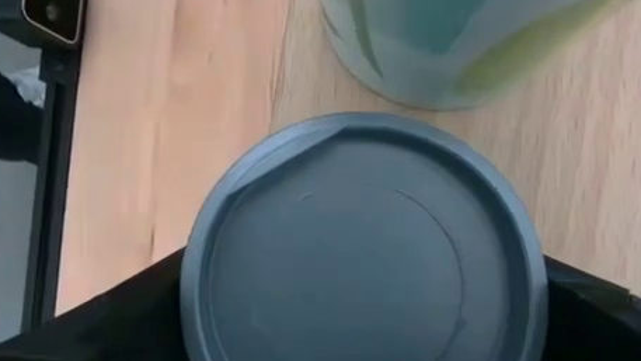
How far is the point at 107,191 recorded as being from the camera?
0.261 metres

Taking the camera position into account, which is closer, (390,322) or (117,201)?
(390,322)

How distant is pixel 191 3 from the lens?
0.875 feet

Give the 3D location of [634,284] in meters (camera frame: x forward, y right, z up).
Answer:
(0.258, 0.178, -0.059)

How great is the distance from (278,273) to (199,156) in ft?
0.600

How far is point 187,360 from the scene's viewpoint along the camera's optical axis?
0.084 meters

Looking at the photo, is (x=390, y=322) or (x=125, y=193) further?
(x=125, y=193)

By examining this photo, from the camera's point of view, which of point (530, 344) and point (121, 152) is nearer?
point (530, 344)

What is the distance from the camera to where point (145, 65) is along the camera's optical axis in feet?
0.870

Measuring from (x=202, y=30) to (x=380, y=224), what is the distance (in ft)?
0.704

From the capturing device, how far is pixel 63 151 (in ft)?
0.877

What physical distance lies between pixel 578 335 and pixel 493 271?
20 mm

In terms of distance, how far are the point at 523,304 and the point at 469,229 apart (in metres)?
0.017

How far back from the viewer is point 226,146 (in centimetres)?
26.1

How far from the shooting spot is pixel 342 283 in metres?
0.093

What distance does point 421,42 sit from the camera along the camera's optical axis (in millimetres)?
79

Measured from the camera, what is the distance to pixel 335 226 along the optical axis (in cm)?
9.3

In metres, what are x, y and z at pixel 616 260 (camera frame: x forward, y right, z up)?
(0.258, 0.168, -0.045)

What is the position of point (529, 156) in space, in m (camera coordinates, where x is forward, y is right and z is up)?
(0.260, 0.119, 0.014)

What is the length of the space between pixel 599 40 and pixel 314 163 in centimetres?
24.7
